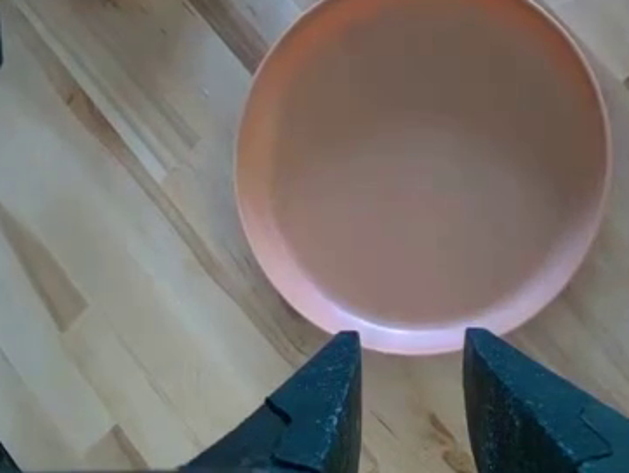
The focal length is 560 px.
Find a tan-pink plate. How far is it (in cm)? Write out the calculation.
Pixel: (424, 152)
Opposite edges: (237, 161), (610, 161)
Size in the image = 610 - 237 = 373 px
True size ≈ 18.9 cm
Depth = focal length × true size / size in the image = 560 × 18.9 / 373 = 28.4 cm
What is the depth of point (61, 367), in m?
0.378
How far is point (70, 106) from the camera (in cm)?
35.4
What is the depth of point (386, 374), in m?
0.310
